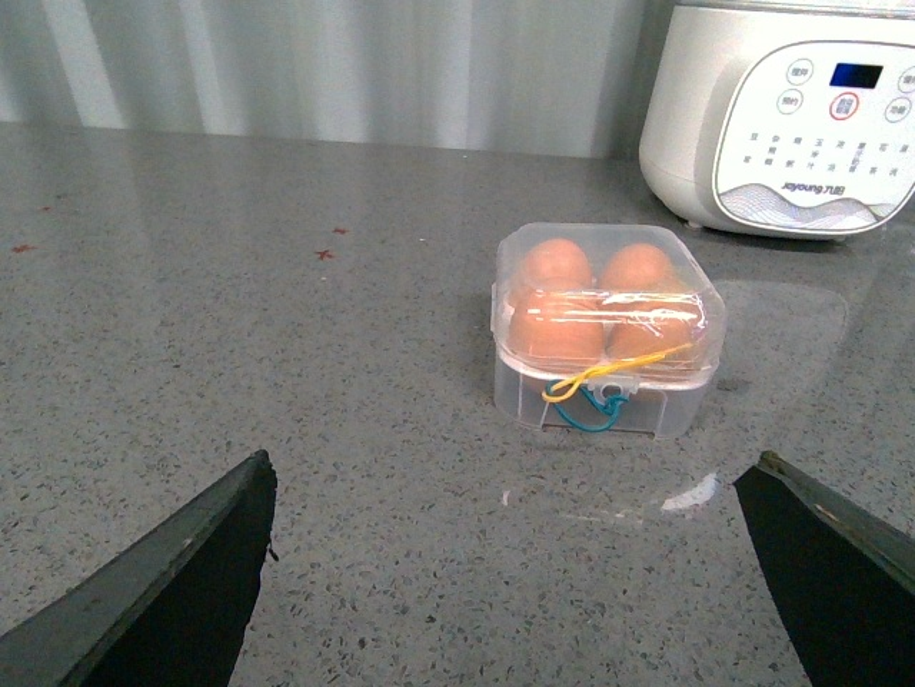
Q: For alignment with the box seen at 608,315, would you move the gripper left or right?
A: right
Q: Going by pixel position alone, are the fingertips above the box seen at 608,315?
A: no
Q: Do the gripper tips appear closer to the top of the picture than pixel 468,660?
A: yes
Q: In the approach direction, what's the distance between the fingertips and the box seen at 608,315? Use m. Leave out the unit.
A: 0.134
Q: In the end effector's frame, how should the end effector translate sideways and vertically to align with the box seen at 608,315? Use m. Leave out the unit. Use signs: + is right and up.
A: 0.054, -0.035
